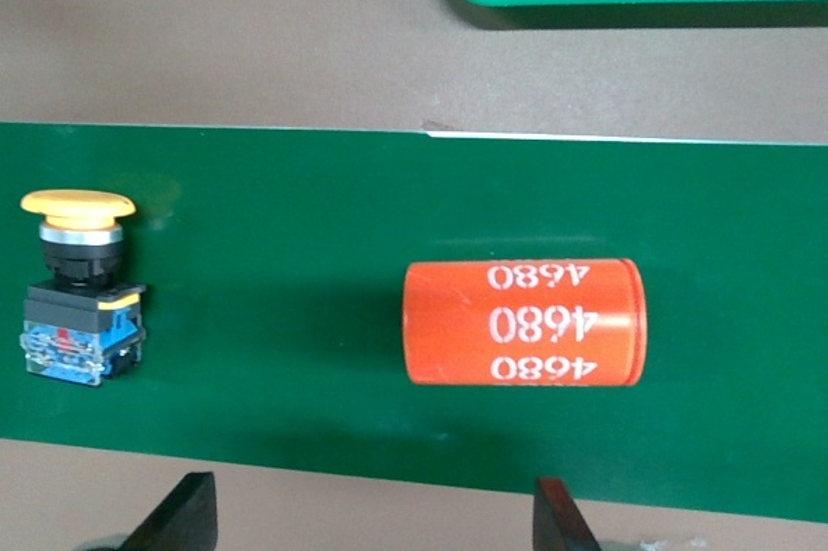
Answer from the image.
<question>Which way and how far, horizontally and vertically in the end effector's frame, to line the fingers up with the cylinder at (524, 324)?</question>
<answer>46 mm to the right; 48 mm up.</answer>
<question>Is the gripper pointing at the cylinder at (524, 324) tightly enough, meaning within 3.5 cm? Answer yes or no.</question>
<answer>No.</answer>
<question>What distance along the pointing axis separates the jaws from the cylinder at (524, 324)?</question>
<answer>Approx. 14 mm.</answer>
